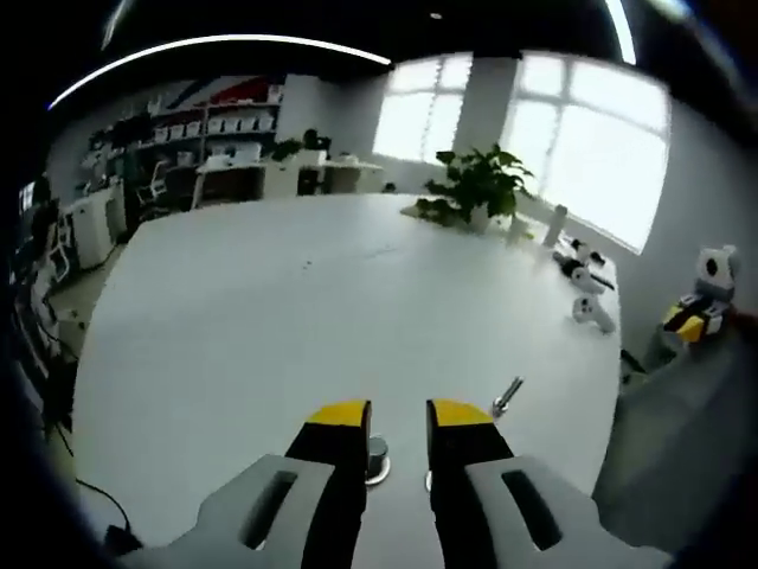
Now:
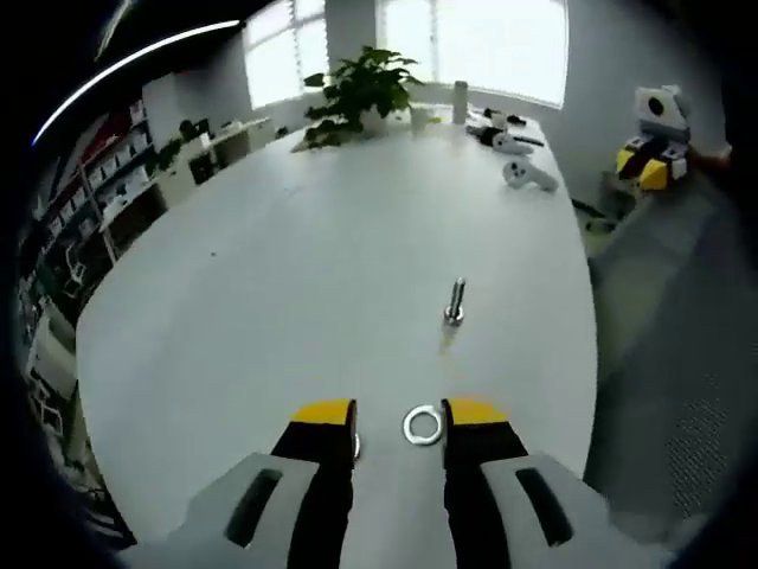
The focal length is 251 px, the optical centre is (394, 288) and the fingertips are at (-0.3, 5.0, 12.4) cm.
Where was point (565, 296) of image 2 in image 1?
[589, 423]
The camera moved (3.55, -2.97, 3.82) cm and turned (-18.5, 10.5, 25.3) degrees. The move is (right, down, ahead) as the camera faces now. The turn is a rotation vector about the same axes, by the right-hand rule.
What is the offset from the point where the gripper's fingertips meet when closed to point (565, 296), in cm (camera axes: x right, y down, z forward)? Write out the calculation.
Same point in image 1: (589, 423)
Lens distortion: too large to triangulate
Depth ~ 26.1 cm
Right of the camera ~ 21.4 cm
Down from the camera ~ 1.0 cm
Offset = (right, down, depth) - fingertips = (21.4, 1.0, 26.1) - (-0.3, 5.0, 12.4) = (21.7, -4.0, 13.7) cm
If I closed now, would that point be between the fingertips? no
